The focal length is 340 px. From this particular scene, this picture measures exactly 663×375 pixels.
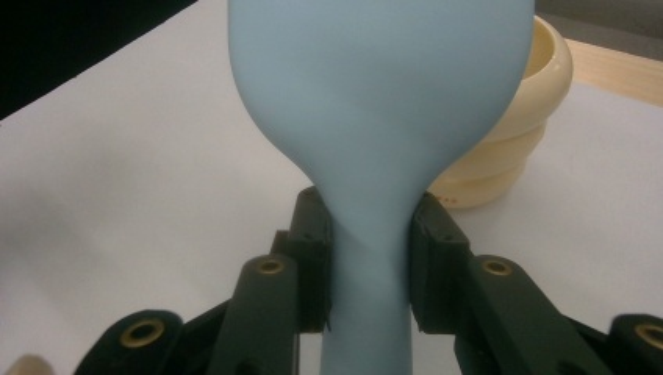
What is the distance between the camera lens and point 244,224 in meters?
0.248

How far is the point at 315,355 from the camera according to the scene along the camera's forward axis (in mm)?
193

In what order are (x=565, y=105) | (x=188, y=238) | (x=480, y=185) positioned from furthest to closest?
(x=565, y=105), (x=188, y=238), (x=480, y=185)

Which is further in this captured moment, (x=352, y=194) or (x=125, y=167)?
(x=125, y=167)

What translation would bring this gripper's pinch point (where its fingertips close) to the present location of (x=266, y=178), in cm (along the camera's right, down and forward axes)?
(-6.0, -1.3, 15.6)

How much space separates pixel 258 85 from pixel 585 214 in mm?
238

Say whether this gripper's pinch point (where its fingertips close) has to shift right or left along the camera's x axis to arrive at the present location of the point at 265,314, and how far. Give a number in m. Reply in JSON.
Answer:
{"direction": "left", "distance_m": 0.020}

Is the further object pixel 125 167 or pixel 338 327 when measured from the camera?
pixel 125 167

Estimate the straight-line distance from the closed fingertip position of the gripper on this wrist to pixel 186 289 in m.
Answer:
0.164

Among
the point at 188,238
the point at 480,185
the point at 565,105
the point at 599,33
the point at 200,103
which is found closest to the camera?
the point at 480,185

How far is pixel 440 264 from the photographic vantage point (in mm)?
74

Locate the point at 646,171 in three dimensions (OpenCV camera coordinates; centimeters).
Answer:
(22.1, -1.1, 23.6)

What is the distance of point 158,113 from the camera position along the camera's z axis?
0.330m

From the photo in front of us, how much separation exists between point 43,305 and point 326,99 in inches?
10.35

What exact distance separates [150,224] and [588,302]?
0.292 metres

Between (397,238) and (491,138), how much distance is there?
0.118 meters

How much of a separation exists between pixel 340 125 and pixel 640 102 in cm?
32.1

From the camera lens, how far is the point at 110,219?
0.262m

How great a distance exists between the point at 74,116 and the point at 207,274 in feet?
0.813

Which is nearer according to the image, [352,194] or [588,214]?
[352,194]

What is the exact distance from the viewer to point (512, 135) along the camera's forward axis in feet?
0.572

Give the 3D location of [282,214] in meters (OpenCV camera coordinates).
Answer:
(-0.035, 0.020, 0.248)

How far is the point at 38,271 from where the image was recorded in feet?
0.794

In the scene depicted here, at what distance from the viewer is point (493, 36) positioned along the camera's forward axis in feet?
0.237

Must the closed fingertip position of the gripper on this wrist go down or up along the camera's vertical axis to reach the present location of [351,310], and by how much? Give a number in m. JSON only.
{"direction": "down", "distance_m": 0.024}

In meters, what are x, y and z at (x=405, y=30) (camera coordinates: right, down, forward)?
(0.015, -0.032, 0.070)

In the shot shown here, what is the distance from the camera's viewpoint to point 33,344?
0.212 m
